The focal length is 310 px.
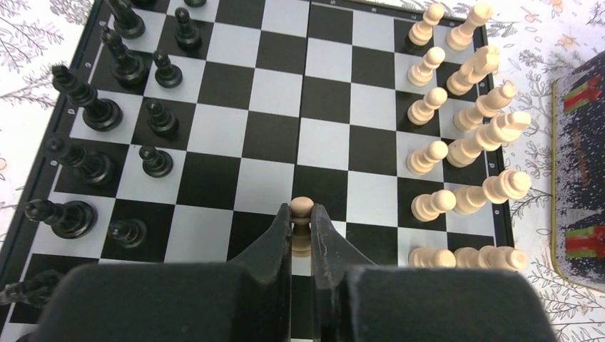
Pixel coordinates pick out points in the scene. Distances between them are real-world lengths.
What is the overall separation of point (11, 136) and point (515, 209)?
1.087 ft

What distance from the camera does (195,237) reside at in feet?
0.542

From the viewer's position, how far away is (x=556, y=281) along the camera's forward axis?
0.677 feet

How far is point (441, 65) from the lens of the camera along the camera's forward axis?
225 mm

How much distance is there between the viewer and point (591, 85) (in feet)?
0.724

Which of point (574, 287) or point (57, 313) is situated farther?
point (574, 287)

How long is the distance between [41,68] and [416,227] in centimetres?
25.8

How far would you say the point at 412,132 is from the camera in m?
0.204

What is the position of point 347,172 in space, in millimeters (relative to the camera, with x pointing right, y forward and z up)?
(26, 189, 2)

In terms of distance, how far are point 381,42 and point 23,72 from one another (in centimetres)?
23.9

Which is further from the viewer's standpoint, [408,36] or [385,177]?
[408,36]

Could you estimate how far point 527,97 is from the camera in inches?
9.84

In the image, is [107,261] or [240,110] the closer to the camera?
[107,261]

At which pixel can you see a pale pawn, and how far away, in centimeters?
[301,208], 13.5 centimeters

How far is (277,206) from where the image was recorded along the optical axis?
17.6cm

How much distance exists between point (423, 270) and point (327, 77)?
0.190m

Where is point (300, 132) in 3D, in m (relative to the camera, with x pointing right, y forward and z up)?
(-0.003, 0.192, 0.026)

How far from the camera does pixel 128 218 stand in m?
0.163
